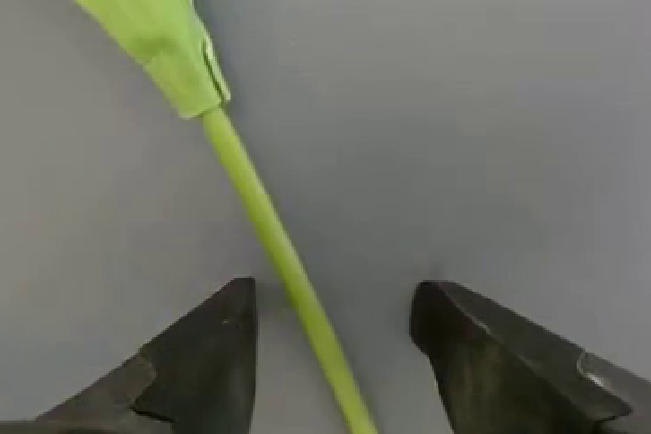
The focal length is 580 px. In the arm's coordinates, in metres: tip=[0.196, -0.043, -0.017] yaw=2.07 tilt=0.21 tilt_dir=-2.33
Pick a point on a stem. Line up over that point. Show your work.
Stem: pixel (311, 307)
Spot straight below the gripper: (344, 304)
Offset right in the picture ≈ -0.006 m
Offset up in the picture ≈ 0.000 m
Picture right, in the arm's axes = (cos(yaw), sin(yaw)) = (cos(2.07), sin(2.07)) = (-0.479, 0.878)
Picture up, in the arm's axes = (-sin(yaw), cos(yaw)) = (-0.878, -0.479)
Move = offset right × picture right + offset up × picture up = -0.006 × (-0.479, 0.878) + 0.000 × (-0.878, -0.479) = (0.003, -0.005) m
Target = tip + move = (0.196, -0.043) + (0.003, -0.005) = (0.199, -0.048) m
Length of the move = √(0.003² + (-0.005)²) = 0.006 m
Lined up already (within 0.02 m)? 0.006 < 0.02, so yes
